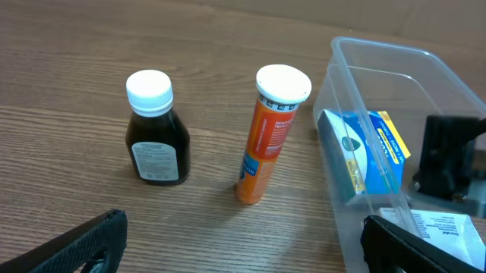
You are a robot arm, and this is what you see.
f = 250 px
If pixels are streamed from the bottom row upward, does the brown bottle at (x=157, y=135) arrive after the white cap at (x=149, y=86)? no
Is it true that the white cap at (x=149, y=86) is anywhere but the left half of the image? no
